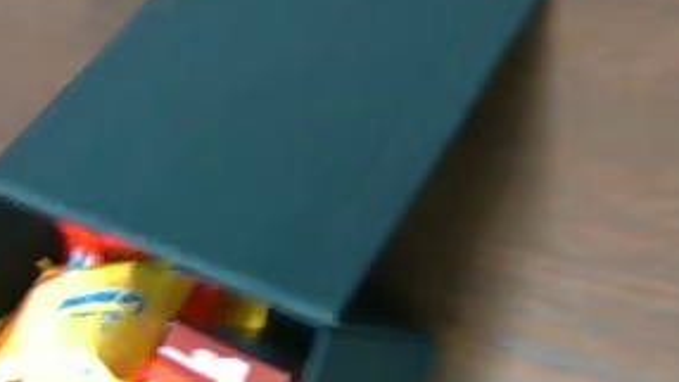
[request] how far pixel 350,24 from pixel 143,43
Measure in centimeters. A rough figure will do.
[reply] 11
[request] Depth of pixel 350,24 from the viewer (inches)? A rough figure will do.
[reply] 13
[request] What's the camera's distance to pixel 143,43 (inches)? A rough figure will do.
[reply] 15
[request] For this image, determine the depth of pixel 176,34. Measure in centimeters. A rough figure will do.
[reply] 39
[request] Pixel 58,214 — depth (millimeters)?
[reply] 334
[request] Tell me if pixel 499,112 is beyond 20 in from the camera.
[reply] Nope.
